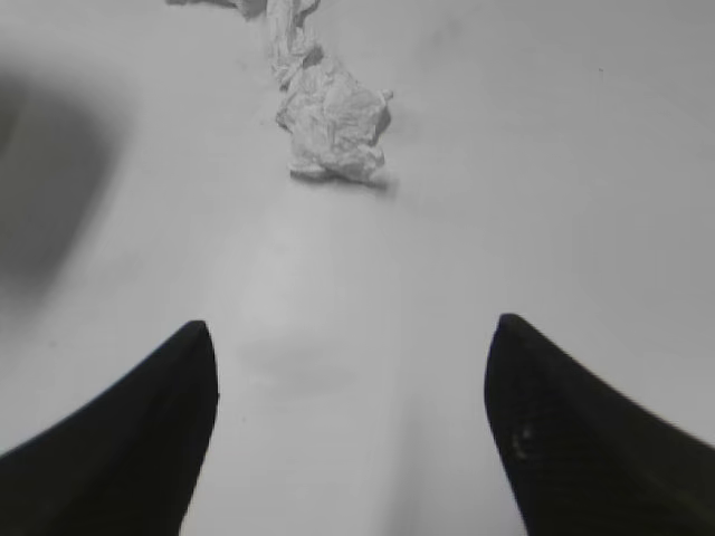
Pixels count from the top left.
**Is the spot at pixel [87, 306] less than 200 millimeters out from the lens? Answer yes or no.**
No

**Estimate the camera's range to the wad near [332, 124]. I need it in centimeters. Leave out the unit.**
33.2

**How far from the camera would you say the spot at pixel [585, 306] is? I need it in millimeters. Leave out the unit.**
295

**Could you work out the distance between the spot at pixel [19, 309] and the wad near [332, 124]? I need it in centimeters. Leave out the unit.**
21.1

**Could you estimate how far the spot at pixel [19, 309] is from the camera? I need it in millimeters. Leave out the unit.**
318

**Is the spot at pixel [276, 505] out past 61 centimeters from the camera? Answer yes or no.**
No

